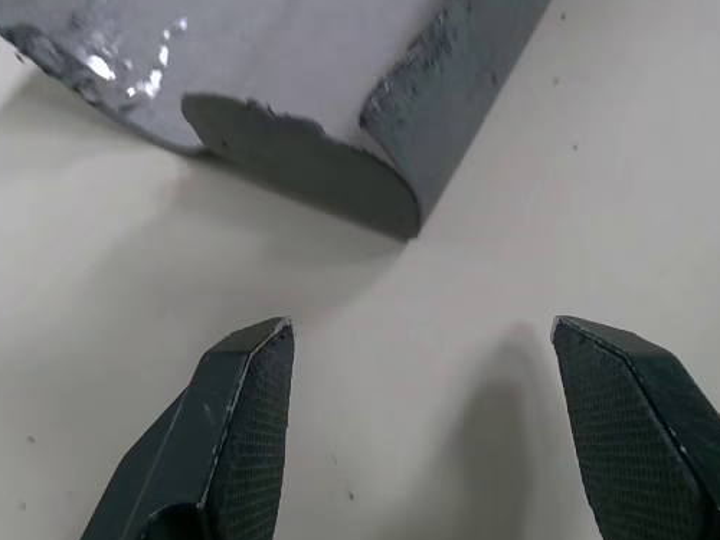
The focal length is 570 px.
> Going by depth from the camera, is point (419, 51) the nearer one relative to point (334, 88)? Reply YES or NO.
YES
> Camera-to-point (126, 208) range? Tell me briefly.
It's roughly 15.0 centimeters from the lens.
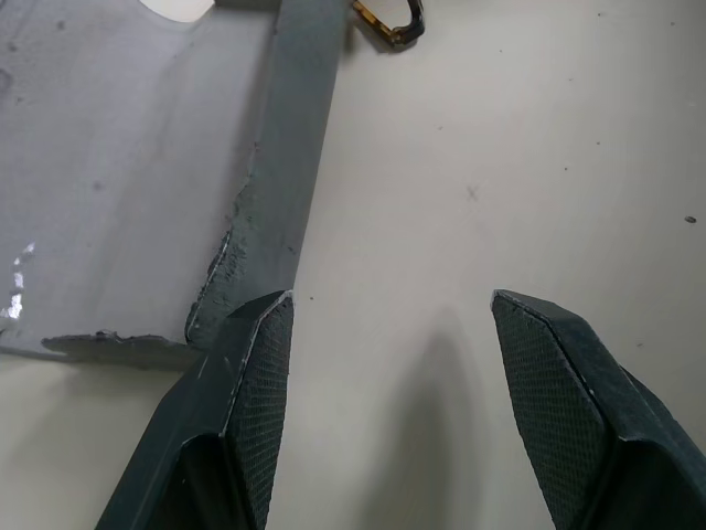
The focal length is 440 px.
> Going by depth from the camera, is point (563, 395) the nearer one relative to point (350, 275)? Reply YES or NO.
YES
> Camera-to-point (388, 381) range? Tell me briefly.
It's roughly 11.7 centimeters from the lens.
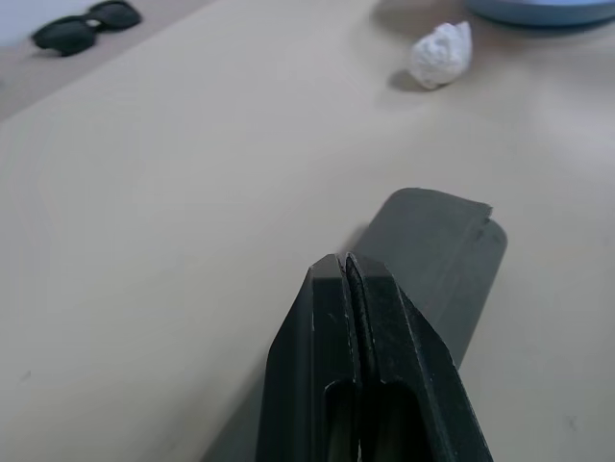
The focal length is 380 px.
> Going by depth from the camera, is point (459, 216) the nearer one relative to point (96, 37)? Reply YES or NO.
YES
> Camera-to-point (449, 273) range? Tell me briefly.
It's roughly 13.5 centimeters from the lens.
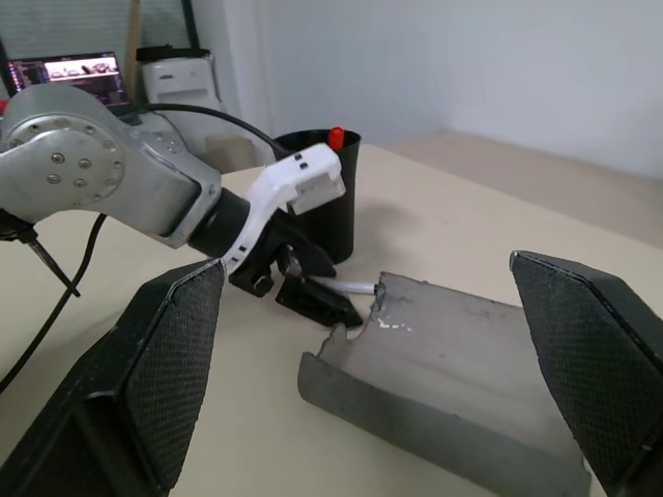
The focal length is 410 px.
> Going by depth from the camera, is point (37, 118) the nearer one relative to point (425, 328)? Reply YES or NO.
YES
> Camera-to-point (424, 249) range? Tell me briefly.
It's roughly 40.7 centimeters from the lens.
